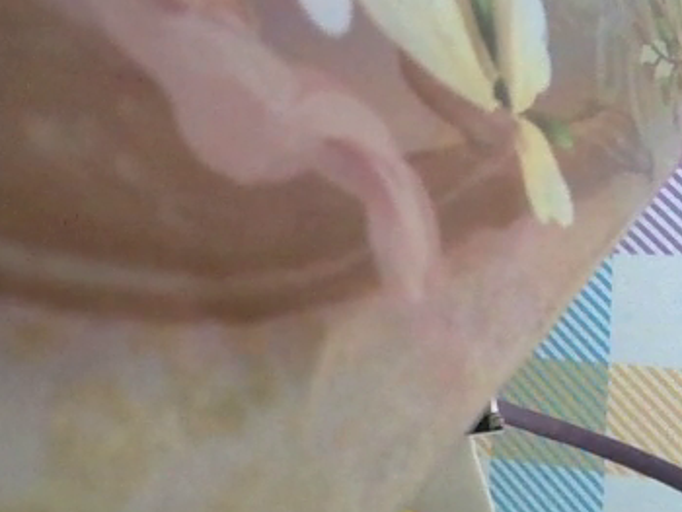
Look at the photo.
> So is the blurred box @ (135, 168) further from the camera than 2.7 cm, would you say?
Yes
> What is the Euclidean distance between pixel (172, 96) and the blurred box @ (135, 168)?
0.6 cm
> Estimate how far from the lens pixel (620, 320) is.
63.2 cm
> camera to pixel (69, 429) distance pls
4.4 cm
